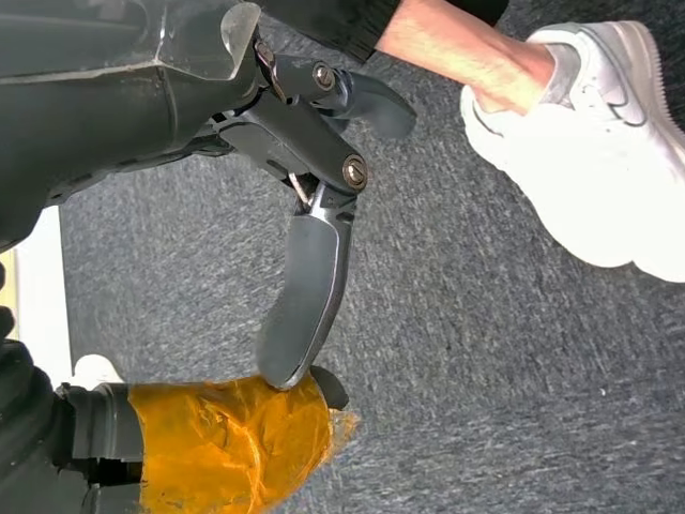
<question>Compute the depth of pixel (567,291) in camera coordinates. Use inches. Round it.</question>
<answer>Depth: 23in.</answer>
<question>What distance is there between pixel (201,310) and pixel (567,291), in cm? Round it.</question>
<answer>About 74cm.</answer>
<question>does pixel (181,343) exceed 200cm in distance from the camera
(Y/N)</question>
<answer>N</answer>
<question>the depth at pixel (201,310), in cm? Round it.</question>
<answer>103cm from the camera.</answer>
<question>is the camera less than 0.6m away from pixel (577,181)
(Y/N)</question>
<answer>Y</answer>
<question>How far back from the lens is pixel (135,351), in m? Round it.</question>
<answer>The camera is 1.15m from pixel (135,351).</answer>
